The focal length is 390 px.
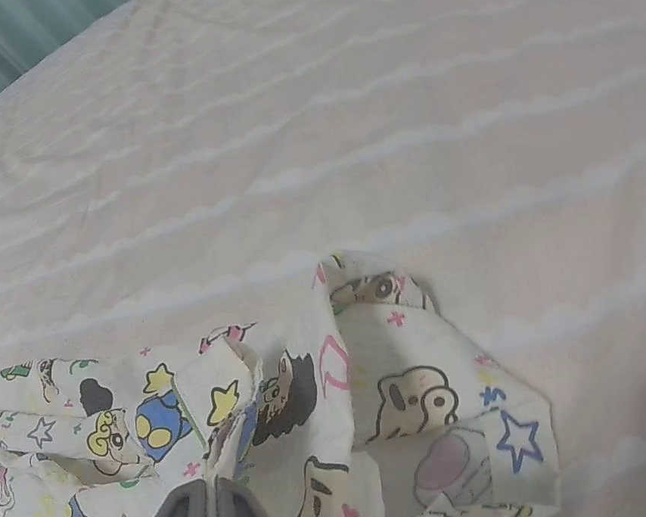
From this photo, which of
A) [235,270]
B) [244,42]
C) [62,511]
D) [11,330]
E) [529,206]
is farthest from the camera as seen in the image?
[244,42]

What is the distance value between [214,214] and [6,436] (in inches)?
9.67

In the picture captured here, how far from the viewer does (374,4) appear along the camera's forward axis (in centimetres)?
41.2

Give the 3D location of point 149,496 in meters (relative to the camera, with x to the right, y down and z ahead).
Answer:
(-0.077, 0.115, 0.154)

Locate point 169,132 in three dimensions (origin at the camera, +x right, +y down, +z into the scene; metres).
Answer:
(-0.162, -0.143, 0.400)

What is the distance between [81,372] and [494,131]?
0.331 m

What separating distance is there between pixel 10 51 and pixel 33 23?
0.179m

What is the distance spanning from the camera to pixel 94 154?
44.3 centimetres

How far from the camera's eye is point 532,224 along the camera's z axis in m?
0.226

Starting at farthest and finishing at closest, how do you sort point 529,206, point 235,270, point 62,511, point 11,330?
point 11,330 → point 235,270 → point 529,206 → point 62,511

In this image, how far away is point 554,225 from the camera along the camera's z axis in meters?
0.221

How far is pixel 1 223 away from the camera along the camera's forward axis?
44.2cm

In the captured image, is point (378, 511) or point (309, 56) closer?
point (378, 511)

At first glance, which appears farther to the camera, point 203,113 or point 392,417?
point 203,113

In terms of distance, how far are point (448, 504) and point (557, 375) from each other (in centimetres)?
7.8

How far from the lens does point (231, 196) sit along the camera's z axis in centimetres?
31.1

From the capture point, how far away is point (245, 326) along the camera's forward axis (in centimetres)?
23.2

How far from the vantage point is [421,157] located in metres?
0.276

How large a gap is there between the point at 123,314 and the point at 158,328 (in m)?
0.042

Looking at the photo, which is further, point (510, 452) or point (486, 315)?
point (486, 315)

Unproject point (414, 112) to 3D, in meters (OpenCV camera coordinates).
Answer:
(0.073, -0.110, 0.301)

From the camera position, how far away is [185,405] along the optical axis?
178 millimetres

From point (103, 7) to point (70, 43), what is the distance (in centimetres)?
32.9
